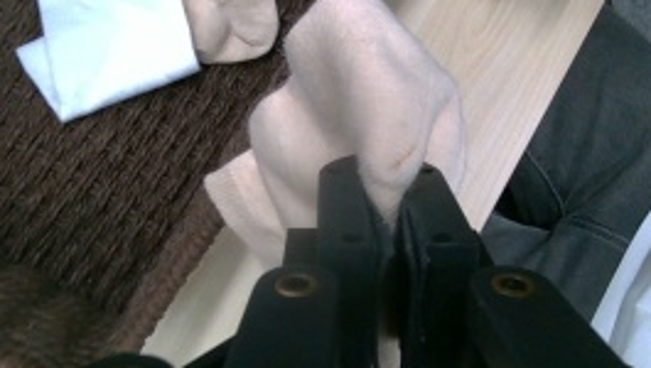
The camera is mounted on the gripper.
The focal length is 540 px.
[INFO] the sock at pixel (362, 106) depth value: 111 mm
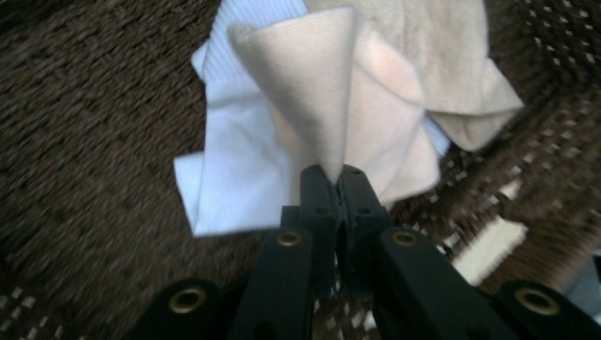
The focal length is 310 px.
[INFO] pixel (427, 156) depth value: 172 mm
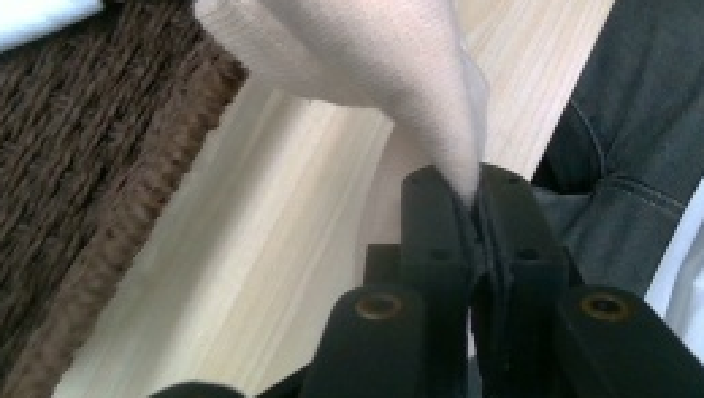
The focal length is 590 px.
[INFO] the bench at pixel (304, 217) depth value: 276 mm
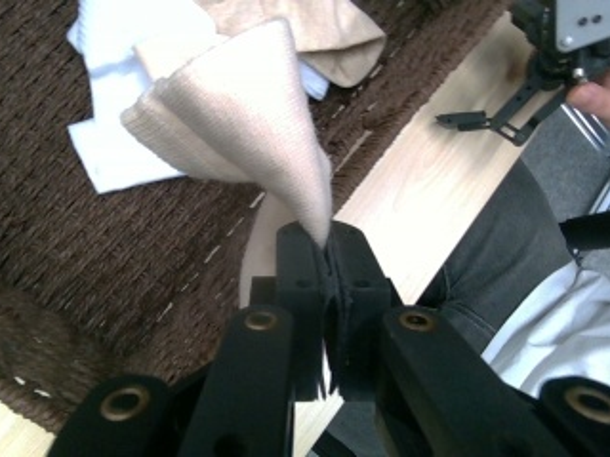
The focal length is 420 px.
[INFO] the beige cloth at pixel (254, 134) depth value: 92 mm
